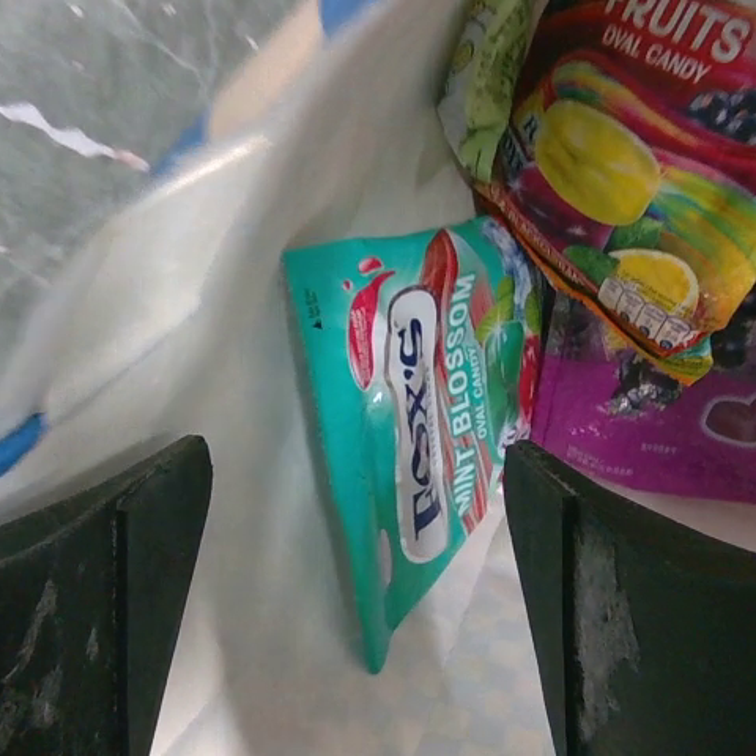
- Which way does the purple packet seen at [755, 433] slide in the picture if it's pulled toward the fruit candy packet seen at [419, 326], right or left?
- left
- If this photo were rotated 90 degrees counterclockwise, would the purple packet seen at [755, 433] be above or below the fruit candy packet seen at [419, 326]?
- above
